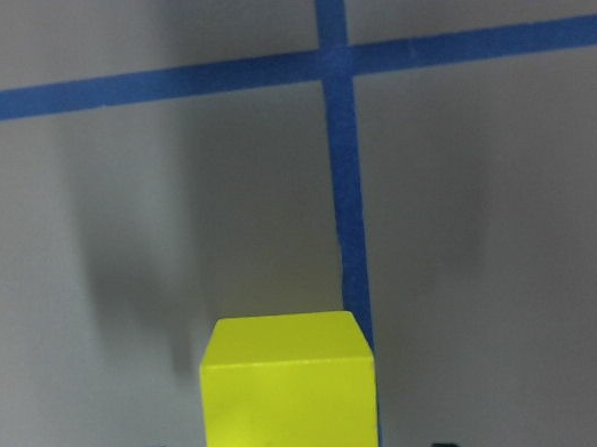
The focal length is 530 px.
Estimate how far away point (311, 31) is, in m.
0.18
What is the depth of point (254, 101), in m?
0.18
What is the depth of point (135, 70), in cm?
18.1
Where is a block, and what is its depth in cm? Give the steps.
Position in the image: (287, 380)
Endpoints: (205, 422), (376, 414)
Apparent size = sqrt((376 - 205)**2 + (422 - 414)**2) = 171 px
Physical size ~ 4.9 cm
Depth = focal length * physical size / apparent size = 530 * 4.9 / 171 = 15.2 cm
